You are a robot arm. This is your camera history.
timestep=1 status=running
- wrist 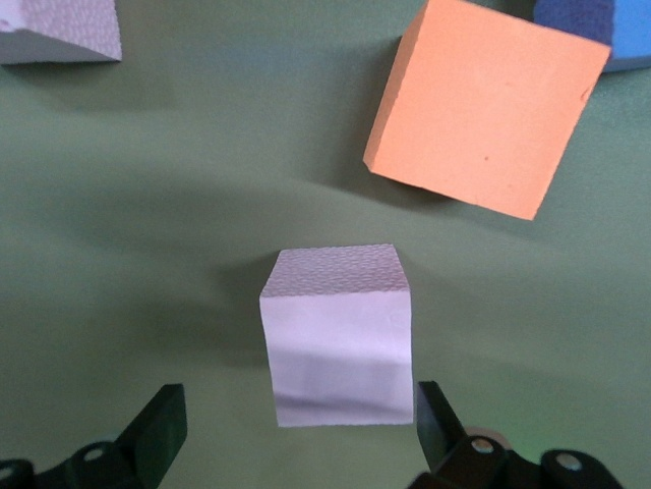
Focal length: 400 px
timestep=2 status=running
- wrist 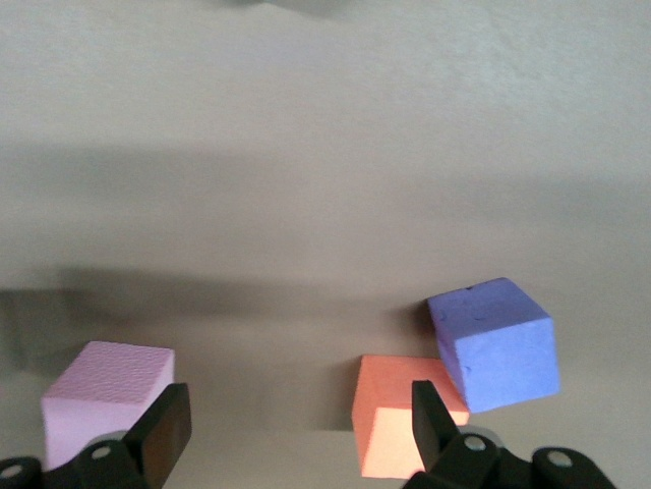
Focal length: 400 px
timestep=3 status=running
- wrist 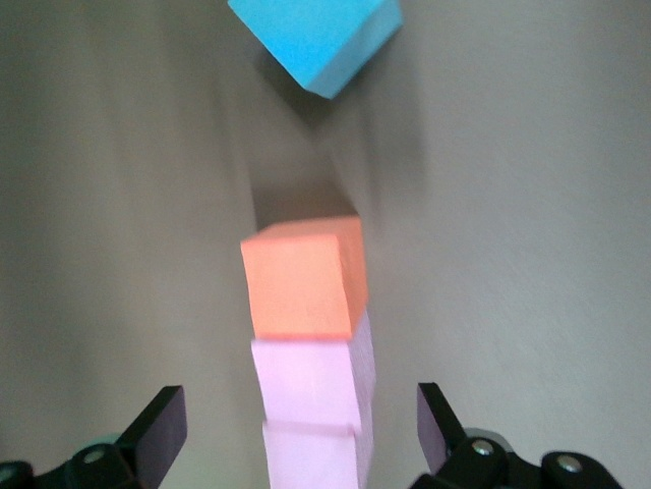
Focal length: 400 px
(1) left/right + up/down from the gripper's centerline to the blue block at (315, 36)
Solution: right 0.5 cm and up 15.5 cm
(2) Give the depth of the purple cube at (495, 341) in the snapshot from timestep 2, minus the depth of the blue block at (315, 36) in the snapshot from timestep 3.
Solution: 5.1 cm
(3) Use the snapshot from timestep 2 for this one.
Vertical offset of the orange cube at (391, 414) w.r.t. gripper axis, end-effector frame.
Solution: down 5.5 cm
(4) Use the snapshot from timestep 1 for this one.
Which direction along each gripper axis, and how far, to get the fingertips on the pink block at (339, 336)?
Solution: right 1.5 cm, up 2.9 cm and back 1.6 cm
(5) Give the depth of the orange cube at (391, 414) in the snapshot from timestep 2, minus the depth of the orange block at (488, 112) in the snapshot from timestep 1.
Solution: 11.9 cm
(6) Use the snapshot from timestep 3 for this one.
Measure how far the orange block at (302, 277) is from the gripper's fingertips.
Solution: 6.7 cm
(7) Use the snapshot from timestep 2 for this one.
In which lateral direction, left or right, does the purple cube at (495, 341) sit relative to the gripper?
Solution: right
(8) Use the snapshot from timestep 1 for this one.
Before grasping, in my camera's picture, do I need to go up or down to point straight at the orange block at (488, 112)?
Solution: up
